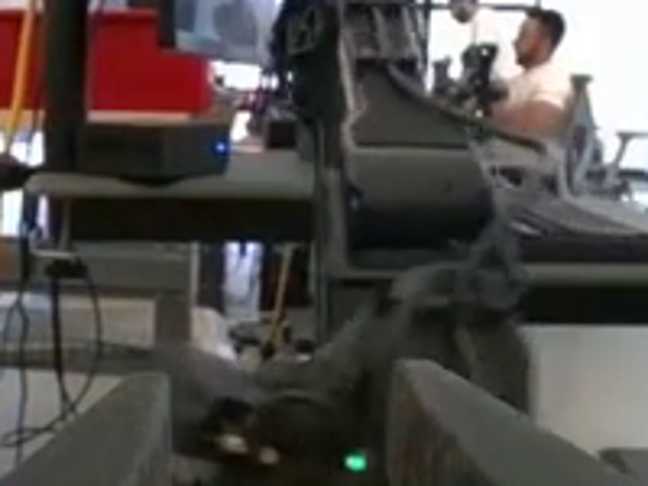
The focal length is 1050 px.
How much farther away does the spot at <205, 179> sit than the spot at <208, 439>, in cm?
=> Around 59.2 centimeters, I think.
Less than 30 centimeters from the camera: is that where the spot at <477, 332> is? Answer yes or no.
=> No
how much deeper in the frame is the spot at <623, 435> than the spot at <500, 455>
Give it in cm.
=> 323.8 centimeters more distance.
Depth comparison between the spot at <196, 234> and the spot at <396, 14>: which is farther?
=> The spot at <196, 234>, by depth.
